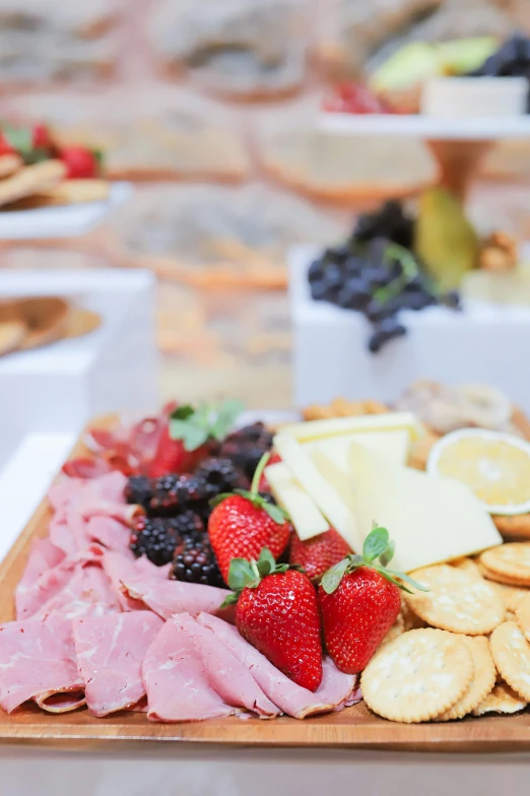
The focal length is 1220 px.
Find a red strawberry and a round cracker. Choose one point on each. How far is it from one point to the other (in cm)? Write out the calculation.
Red strawberry: pixel (360, 602), depth: about 53.2 cm
Round cracker: pixel (417, 675), depth: about 51.9 cm
Offset across the image: about 3.7 cm
Depth offset = 53.2 - 51.9 = 1.3 cm
Straight-line distance = sqrt(offset across the image^2 + depth offset^2) = sqrt(3.7^2 + 1.3^2) = 3.9 cm
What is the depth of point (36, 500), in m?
0.666
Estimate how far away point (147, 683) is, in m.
0.515
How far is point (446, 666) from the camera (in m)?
0.516
